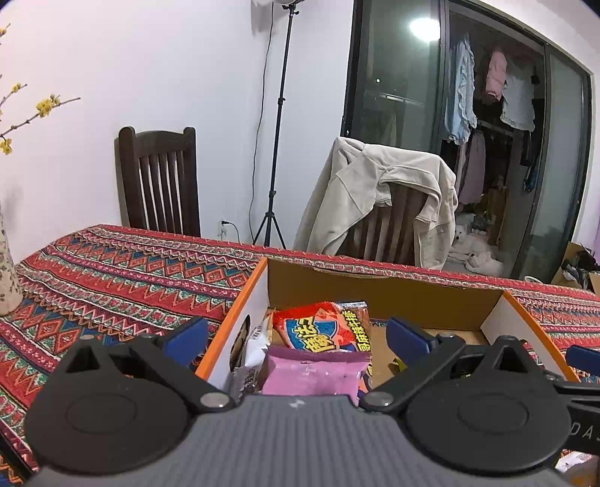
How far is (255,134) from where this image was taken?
1495mm

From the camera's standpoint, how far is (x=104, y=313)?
280 millimetres

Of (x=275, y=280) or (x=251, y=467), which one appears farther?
(x=275, y=280)

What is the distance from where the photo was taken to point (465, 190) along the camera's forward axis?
275.3 cm

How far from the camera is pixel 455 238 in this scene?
9.349 feet

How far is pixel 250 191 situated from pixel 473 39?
251.2 centimetres

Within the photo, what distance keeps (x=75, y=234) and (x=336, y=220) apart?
811 millimetres

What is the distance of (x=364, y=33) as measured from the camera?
4.581ft

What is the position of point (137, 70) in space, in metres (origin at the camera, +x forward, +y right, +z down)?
(0.556, -0.437, -0.488)

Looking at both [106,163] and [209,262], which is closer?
[209,262]

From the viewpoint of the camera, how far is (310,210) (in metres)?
1.076

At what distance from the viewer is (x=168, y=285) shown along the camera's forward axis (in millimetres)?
365

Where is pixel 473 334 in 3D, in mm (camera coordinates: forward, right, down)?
(319, 241, 117)

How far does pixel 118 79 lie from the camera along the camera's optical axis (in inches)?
19.60

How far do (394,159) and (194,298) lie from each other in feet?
2.863

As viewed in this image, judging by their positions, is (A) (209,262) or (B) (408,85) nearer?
(A) (209,262)

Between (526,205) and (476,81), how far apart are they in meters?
1.596

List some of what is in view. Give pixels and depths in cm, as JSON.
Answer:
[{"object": "cardboard box", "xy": [383, 286], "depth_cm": 31.7}, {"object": "white-and-dark packet", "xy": [248, 359], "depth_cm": 18.4}, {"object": "beige jacket", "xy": [375, 199], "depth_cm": 98.6}, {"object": "counter", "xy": [111, 270], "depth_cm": 37.6}]
